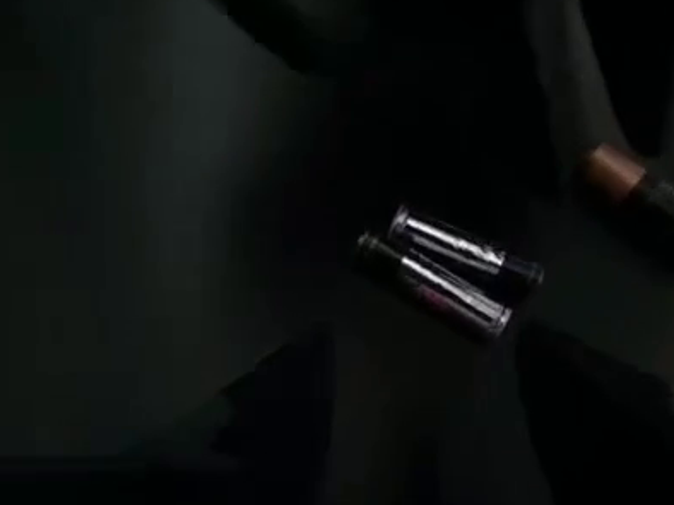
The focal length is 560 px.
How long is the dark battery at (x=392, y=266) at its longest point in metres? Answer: 0.044 m
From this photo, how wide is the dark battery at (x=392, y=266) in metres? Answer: 0.011 m
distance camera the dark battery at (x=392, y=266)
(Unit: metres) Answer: 0.148 m
